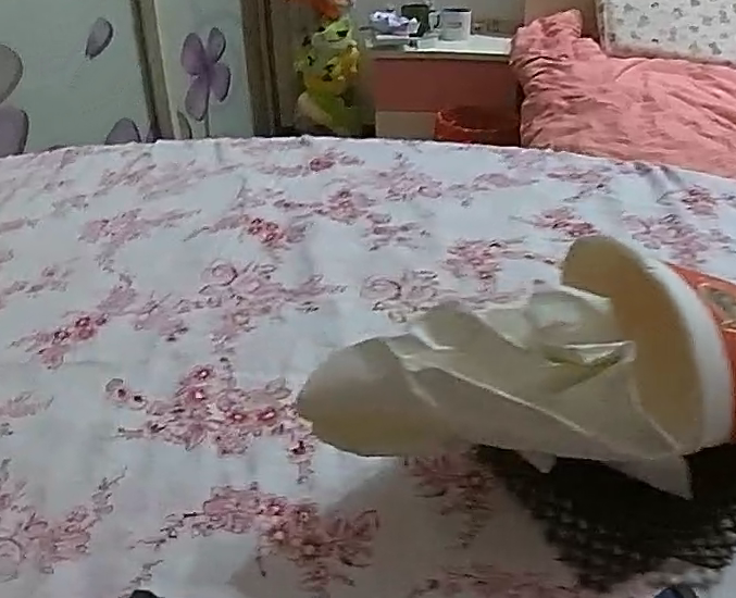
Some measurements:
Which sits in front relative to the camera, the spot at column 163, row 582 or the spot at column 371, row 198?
The spot at column 163, row 582

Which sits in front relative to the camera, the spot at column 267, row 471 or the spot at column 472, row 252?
The spot at column 267, row 471

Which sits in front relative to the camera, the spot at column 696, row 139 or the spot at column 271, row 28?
The spot at column 696, row 139

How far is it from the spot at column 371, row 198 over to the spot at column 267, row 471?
7.9 in

